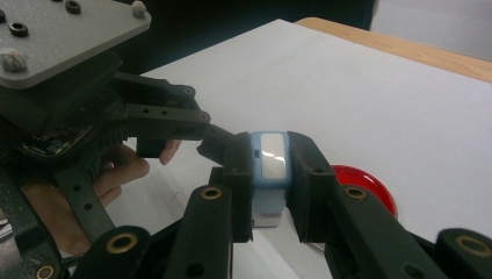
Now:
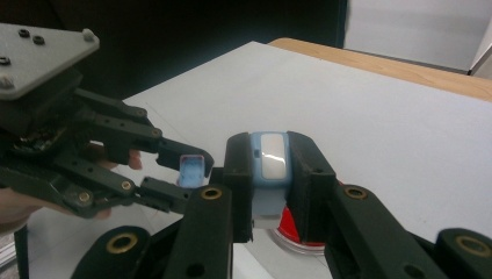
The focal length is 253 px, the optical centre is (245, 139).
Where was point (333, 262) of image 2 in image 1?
on the gripper
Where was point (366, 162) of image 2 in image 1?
[403, 159]
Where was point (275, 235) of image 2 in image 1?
hidden
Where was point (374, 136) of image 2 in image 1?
[413, 131]
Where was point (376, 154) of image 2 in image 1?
[415, 151]
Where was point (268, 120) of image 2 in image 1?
[296, 105]
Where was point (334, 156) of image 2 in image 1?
[368, 150]
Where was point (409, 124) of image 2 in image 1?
[453, 121]
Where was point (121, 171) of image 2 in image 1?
hidden
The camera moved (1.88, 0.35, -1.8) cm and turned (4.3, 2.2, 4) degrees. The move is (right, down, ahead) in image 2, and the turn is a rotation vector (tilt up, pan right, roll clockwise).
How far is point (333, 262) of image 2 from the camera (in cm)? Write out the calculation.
In image 1: it moves with the camera, so can't triangulate
Depth by eye ≈ 7.0 cm
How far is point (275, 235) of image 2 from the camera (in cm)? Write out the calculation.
In image 1: hidden, so can't triangulate
Depth by eye ≈ 22.2 cm
